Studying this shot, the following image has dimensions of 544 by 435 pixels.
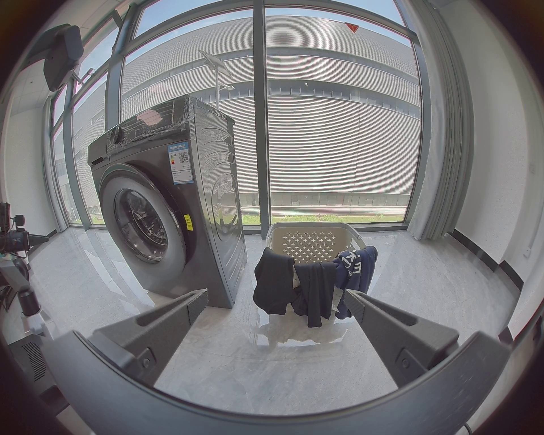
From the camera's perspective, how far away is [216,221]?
49.2 centimetres

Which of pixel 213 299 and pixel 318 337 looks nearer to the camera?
pixel 318 337

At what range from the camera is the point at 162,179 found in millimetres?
361

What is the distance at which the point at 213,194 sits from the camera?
0.465m

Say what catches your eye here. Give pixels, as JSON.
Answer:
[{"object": "tall window", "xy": [339, 113]}]

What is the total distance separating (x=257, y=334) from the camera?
51.6 centimetres

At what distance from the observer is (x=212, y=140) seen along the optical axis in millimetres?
432

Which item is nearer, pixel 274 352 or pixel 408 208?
pixel 274 352

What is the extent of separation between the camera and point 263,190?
40.20 inches

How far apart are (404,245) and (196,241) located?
1.481m

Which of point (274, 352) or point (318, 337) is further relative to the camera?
point (318, 337)

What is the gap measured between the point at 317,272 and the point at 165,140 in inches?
23.52

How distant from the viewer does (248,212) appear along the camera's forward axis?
1.261 m

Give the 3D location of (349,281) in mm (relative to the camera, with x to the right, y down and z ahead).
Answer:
(259, 216, 437)

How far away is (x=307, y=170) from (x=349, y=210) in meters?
0.541

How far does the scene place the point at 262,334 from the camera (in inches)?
20.42

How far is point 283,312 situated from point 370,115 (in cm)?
144.3

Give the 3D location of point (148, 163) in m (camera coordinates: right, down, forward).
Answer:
(-0.366, -0.160, 0.339)
